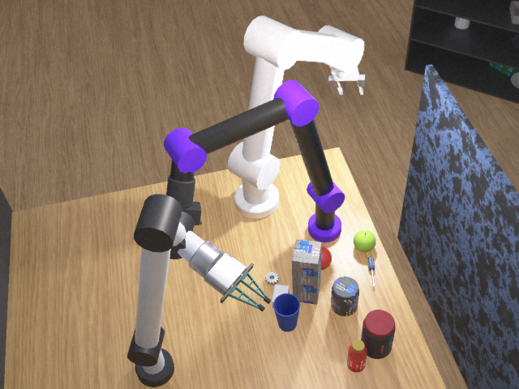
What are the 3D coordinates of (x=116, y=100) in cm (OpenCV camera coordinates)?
(-75.7, -49.5, 343.8)

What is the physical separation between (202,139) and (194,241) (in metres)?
0.270

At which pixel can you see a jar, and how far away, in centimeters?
(378, 333), 161.7 centimeters

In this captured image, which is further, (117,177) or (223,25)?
(223,25)

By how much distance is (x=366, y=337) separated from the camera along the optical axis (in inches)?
65.02

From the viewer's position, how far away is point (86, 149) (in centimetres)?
320.1

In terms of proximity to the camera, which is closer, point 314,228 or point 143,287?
point 143,287

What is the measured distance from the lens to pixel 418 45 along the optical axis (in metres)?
3.504

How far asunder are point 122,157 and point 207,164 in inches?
16.56

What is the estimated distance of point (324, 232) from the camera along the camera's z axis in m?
1.949

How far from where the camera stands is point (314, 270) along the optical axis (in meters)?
1.703

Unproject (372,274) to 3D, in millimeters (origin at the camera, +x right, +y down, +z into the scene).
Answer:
(325, 229, 1867)

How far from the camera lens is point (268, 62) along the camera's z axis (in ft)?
5.674

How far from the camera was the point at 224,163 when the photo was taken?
3084 millimetres

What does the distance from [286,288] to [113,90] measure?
2.054 metres

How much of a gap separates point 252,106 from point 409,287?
1.143m

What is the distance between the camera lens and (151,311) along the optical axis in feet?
4.706
